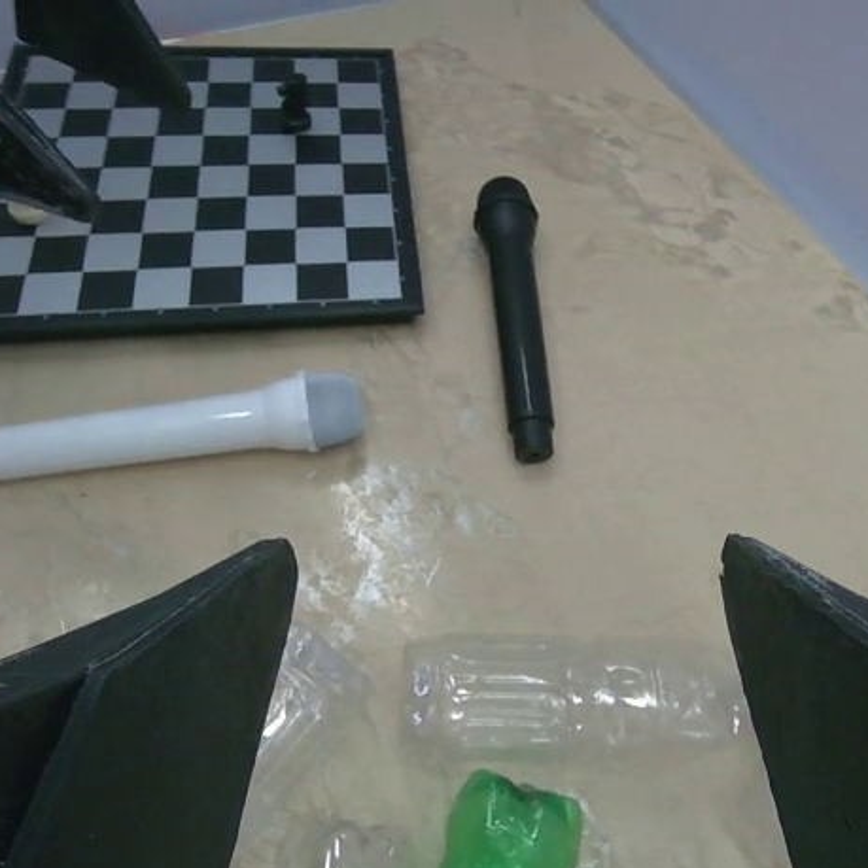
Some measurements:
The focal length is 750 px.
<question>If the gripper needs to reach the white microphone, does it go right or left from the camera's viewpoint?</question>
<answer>left</answer>
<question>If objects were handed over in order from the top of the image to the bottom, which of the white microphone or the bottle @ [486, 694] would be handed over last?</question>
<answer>the bottle</answer>
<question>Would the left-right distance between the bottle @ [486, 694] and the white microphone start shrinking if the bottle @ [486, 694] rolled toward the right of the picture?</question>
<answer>no</answer>
